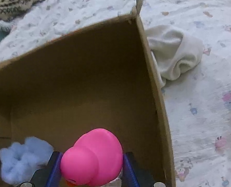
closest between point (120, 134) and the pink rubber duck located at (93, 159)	pink rubber duck located at (93, 159)
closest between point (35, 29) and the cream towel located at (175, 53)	cream towel located at (175, 53)
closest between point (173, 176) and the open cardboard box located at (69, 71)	point (173, 176)
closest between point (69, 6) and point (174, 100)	point (174, 100)
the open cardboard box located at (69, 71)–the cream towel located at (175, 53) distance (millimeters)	161
